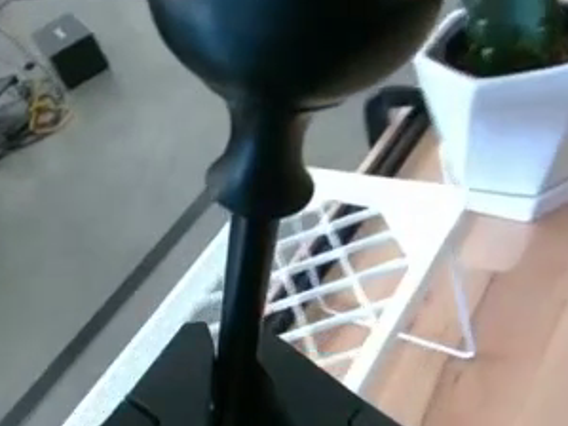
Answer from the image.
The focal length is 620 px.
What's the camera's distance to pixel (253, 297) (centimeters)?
8.5 centimeters.

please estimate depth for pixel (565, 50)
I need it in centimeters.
50.7 centimeters.

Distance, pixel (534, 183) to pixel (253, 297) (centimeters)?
49.4 centimeters.

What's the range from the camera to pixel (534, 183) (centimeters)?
53.6 centimeters.

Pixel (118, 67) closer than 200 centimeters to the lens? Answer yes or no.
No.

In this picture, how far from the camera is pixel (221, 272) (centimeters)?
39.1 centimeters.

